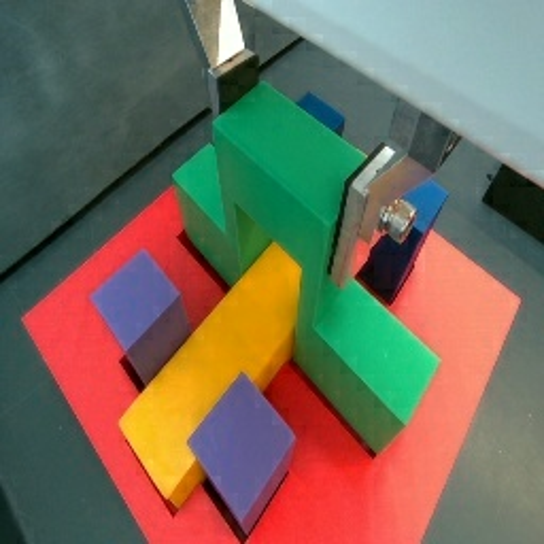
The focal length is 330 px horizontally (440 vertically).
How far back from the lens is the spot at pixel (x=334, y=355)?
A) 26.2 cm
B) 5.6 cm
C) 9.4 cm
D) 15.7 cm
D

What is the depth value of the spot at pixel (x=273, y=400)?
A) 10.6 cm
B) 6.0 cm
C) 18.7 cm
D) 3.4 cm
C

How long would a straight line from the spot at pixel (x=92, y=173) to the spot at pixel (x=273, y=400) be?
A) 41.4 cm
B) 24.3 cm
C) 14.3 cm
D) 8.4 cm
B

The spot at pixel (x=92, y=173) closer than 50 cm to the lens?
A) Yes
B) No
A

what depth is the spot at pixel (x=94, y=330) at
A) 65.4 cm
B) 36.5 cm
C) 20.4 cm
C

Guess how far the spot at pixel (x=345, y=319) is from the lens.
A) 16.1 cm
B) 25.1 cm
A

